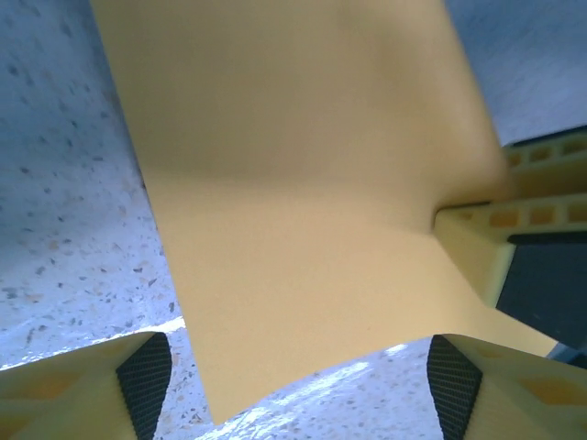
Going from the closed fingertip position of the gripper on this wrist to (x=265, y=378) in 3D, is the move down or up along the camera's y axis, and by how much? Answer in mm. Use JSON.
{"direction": "down", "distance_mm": 47}

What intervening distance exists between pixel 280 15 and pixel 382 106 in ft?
0.173

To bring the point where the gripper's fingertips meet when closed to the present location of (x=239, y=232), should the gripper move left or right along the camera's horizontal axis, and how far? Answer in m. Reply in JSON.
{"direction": "left", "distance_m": 0.024}

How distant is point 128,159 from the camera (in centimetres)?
12.9

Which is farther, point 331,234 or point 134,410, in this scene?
point 331,234

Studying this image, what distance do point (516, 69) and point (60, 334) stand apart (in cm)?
31.1

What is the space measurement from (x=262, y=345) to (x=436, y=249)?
9.7cm

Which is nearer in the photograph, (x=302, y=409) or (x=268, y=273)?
(x=268, y=273)

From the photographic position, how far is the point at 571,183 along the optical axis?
13.9cm

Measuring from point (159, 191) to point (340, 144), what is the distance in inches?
2.95

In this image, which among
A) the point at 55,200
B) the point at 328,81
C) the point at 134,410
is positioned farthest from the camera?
the point at 328,81

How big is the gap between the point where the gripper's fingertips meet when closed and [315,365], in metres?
0.115

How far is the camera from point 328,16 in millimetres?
135

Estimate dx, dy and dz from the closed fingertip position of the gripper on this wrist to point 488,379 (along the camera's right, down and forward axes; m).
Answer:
(0.035, -0.005, -0.028)

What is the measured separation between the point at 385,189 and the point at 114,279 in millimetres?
116

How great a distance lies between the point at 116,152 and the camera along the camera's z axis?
0.414 ft

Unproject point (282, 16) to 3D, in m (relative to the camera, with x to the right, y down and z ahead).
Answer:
(-0.004, -0.076, 0.134)

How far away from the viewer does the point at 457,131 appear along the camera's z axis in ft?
0.469

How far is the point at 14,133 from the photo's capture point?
0.110 meters

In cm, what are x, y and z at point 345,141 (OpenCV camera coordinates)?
(2.1, -3.2, 14.8)

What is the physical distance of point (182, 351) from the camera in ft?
0.508

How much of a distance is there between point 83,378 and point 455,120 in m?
0.146

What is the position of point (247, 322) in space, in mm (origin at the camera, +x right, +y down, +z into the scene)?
(-22, 48, 169)

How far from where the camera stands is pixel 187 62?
13.0 cm

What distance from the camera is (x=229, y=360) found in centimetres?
16.9

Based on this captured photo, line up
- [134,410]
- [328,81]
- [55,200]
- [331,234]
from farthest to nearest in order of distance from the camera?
[331,234] → [328,81] → [55,200] → [134,410]

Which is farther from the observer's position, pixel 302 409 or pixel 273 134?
pixel 302 409
